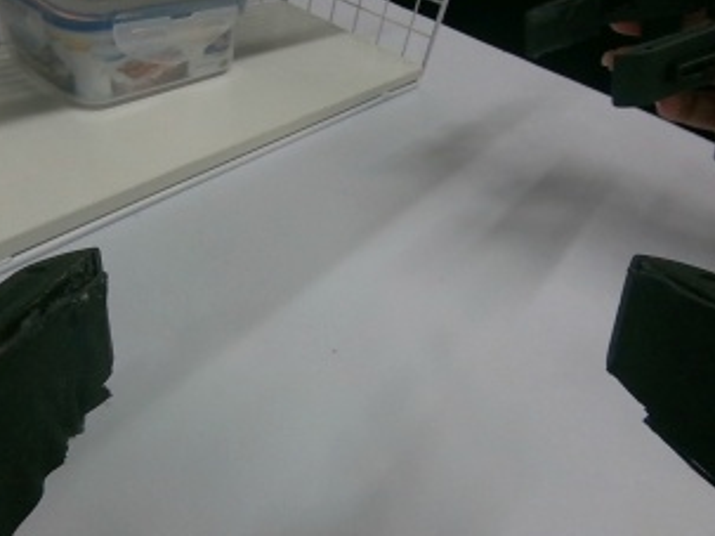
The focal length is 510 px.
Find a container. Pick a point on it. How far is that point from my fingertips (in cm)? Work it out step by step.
Where the fingertips would meet: at (355, 287), depth ≈ 11.4 cm
Container: at (109, 27), depth ≈ 24.6 cm
Ahead = object depth - fingertip depth = 24.6 - 11.4 = 13.2 cm
Right of the fingertips ≈ -10.7 cm
Down from the fingertips ≈ -11.6 cm
Total distance = √(ahead² + right² + down²) = √(13.2² + (-10.7)² + (-11.6)²) = 20.6 cm
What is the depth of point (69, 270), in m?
0.077
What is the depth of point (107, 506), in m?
0.148
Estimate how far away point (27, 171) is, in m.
0.227
